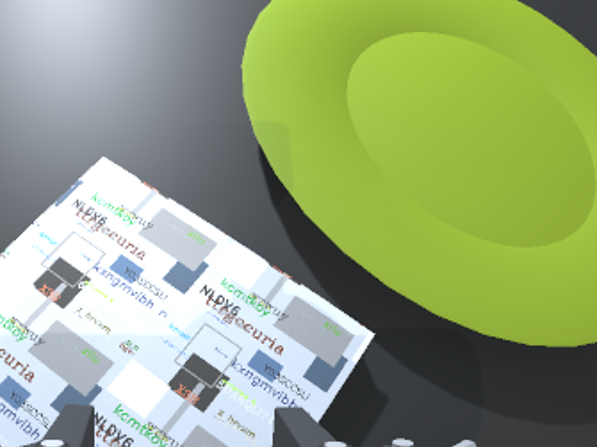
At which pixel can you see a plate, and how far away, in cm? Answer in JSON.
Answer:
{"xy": [464, 152], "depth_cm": 30.6}

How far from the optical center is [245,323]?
222 millimetres

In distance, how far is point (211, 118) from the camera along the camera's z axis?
0.287 meters

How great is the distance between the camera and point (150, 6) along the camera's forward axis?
325 millimetres

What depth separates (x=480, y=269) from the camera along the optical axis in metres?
0.261

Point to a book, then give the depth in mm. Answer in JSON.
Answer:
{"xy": [118, 344], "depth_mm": 207}

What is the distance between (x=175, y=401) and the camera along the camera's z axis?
0.658ft

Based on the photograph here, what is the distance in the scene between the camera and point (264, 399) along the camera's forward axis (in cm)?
20.8

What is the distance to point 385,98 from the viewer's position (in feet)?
1.030
